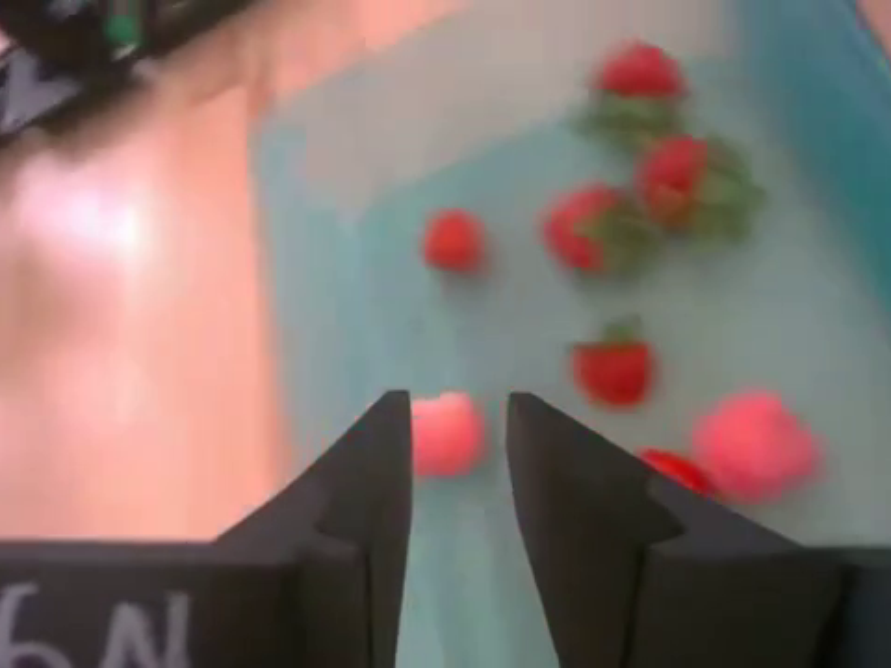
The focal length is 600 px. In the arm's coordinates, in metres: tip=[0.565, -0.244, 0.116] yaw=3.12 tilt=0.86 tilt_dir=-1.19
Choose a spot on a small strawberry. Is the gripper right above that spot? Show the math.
Small strawberry: at (615, 360)
Where the gripper would land: (561, 509)
Gap right in the image ≈ 0.025 m
Gap up in the image ≈ 0.049 m
Image right, in the arm's axes = (cos(yaw), sin(yaw)) = (cos(3.12), sin(3.12)) = (-1.000, 0.022)
Image up, in the arm's axes = (-sin(yaw), cos(yaw)) = (-0.022, -1.000)
Move = gap right × image right + gap up × image up = 0.025 × (-1.000, 0.022) + 0.049 × (-0.022, -1.000) = (-0.026, -0.048) m
Goal = tip + move = (0.565, -0.244) + (-0.026, -0.048) = (0.539, -0.292) m
Length of the move = √((-0.026)² + (-0.048)²) = 0.055 m
Lined up (within 0.02 m)? 0.055 ≥ 0.02, so no
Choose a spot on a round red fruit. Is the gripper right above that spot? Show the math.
Round red fruit: at (641, 73)
Where the gripper would land: (561, 509)
Gap right in the image ≈ 0.052 m
Gap up in the image ≈ 0.159 m
Image right, in the arm's axes = (cos(yaw), sin(yaw)) = (cos(3.12), sin(3.12)) = (-1.000, 0.022)
Image up, in the arm's axes = (-sin(yaw), cos(yaw)) = (-0.022, -1.000)
Move = gap right × image right + gap up × image up = 0.052 × (-1.000, 0.022) + 0.159 × (-0.022, -1.000) = (-0.055, -0.158) m
Goal = tip + move = (0.565, -0.244) + (-0.055, -0.158) = (0.510, -0.402) m
Length of the move = √((-0.055)² + (-0.158)²) = 0.167 m
Lined up (within 0.02 m)? 0.167 ≥ 0.02, so no
